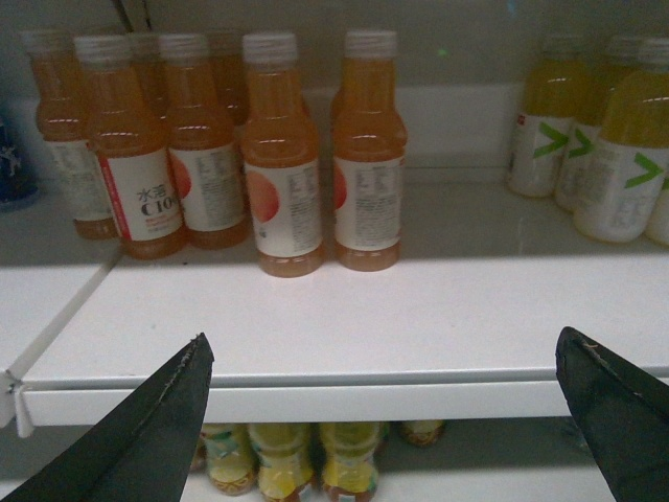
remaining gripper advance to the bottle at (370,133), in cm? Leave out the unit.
27
